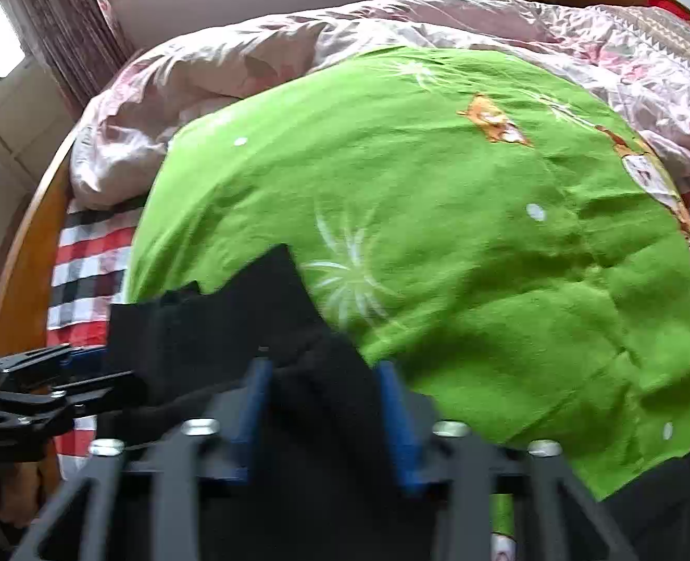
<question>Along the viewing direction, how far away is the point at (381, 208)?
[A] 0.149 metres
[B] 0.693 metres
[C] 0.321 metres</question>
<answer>[A] 0.149 metres</answer>
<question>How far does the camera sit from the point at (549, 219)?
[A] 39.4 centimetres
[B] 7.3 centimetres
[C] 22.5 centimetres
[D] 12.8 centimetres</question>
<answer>[D] 12.8 centimetres</answer>
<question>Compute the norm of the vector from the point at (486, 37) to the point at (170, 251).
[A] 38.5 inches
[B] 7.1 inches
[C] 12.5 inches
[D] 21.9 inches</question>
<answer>[D] 21.9 inches</answer>
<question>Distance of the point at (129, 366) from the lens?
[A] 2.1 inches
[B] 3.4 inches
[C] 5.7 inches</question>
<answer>[C] 5.7 inches</answer>
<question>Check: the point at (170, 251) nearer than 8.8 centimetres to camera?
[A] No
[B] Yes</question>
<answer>[A] No</answer>
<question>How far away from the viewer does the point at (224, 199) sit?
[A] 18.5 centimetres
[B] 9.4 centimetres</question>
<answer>[A] 18.5 centimetres</answer>
